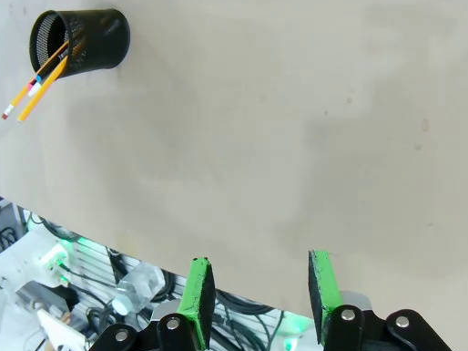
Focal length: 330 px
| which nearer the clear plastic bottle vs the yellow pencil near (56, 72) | The yellow pencil |
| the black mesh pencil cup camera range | 0.30 meters |
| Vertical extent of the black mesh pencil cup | 0.09 meters |
